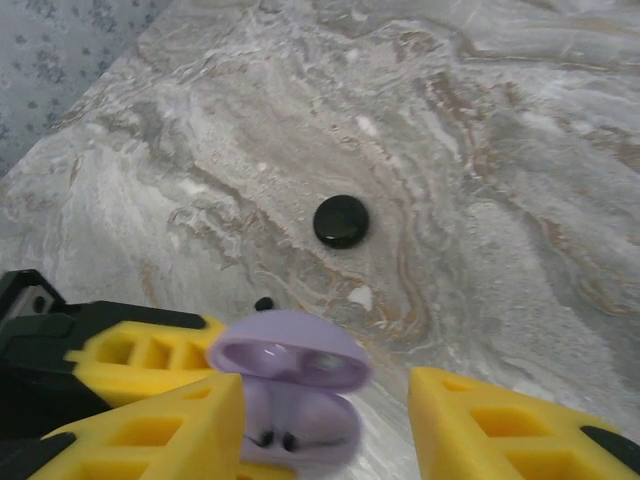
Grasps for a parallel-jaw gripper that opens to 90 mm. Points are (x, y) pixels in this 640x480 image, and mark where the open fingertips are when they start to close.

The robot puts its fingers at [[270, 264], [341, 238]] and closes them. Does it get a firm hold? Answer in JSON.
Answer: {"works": false, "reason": "finger_hits_object"}

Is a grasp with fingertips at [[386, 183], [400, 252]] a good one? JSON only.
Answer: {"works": false, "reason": "misses"}

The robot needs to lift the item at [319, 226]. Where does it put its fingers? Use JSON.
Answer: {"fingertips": [[306, 242], [379, 209]]}

